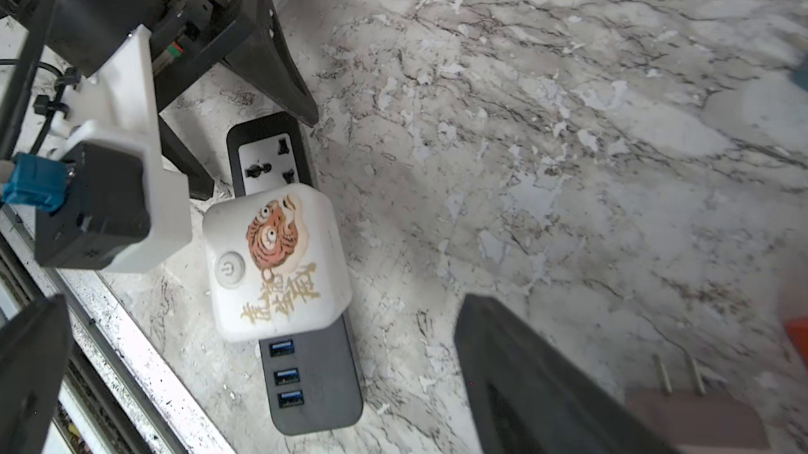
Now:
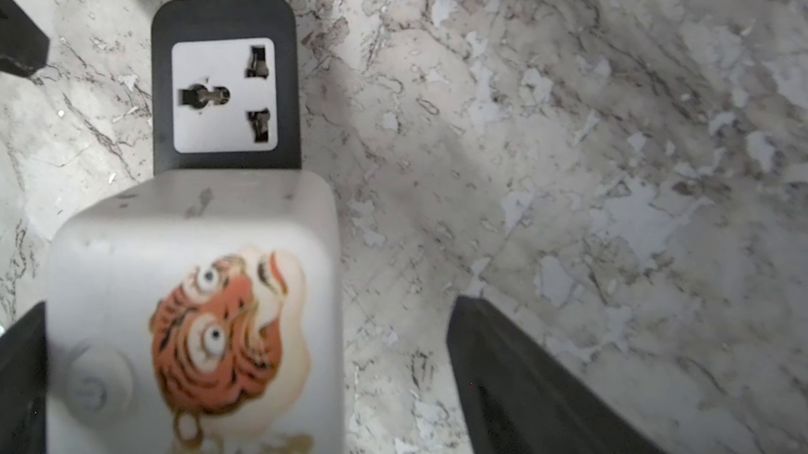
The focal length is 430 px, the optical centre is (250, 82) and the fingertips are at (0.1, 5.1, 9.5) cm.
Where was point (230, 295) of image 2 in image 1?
[274, 216]
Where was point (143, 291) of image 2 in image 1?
[241, 222]
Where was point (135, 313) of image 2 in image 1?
[239, 235]
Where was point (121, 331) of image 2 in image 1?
[235, 244]
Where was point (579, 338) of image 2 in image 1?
[517, 280]
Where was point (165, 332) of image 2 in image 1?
[252, 237]
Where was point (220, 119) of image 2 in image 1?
[268, 179]
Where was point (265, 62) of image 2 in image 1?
[286, 145]
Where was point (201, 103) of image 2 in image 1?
[257, 174]
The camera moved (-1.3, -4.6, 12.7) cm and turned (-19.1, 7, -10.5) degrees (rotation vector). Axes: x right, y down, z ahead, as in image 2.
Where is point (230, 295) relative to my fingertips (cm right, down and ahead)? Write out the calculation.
Match in image 1: (274, 216)
Lens distortion: small
With the camera's turn undone = (274, 216) rotated by (19.1, -7, 10.5) degrees = (210, 67)
Parallax in y = 67 - 295 = -228 px
Pixels from centre = 67 - 82 = -15 px
Depth = (focal length * move down - pixels from centre * move ahead) / parallax = (430 * (-4.6) - (-15) * 12.7) / (-228) = (-1978 - (-190.5)) / (-228) = -1787.5 / (-228) = 7.8 cm
Right of the camera ~ -0.4 cm
Down from the camera ~ 3.6 cm
From the fingertips = (right, down, depth) - fingertips = (-0.4, 3.6, 7.8) - (0.1, 5.1, 9.5) = (-0.5, -1.5, -1.7) cm
Between the fingers? no
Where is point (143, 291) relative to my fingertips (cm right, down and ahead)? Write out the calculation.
Match in image 1: (241, 222)
Lens distortion: small
With the camera's turn undone = (241, 222) rotated by (19.1, -7, 10.5) degrees = (178, 67)
Parallax in y = 67 - 291 = -224 px
Pixels from centre = 67 - 82 = -15 px
Depth = (focal length * move down - pixels from centre * move ahead) / parallax = (430 * (-4.6) - (-15) * 12.7) / (-224) = (-1978 - (-190.5)) / (-224) = -1787.5 / (-224) = 8.0 cm
Right of the camera ~ -2.0 cm
Down from the camera ~ 3.6 cm
From the fingertips = (right, down, depth) - fingertips = (-2.0, 3.6, 8.0) - (0.1, 5.1, 9.5) = (-2.1, -1.5, -1.5) cm
Between the fingers? no
